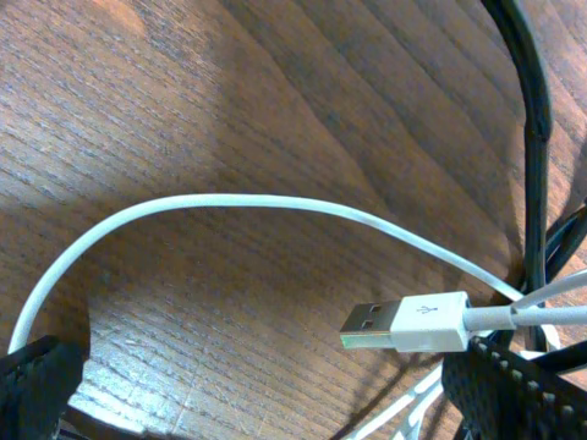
- left or right of the jaws: the plug at column 412, row 324
- Confirmed: right.
- Depth to the plug at column 412, row 324, please.
- It's 9.6 cm away.
